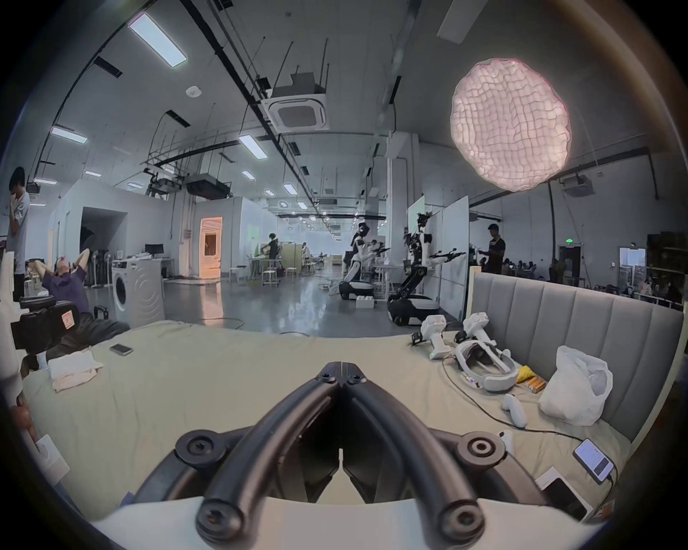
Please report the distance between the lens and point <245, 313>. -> Roughly 295.7 centimeters.
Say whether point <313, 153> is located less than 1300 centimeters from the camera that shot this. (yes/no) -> yes
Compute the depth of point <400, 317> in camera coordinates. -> The depth is 256.9 centimeters.
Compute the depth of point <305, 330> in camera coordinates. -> About 241.2 centimeters from the camera.
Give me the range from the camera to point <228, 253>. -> Approximately 632.4 centimeters.
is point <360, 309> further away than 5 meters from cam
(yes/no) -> no
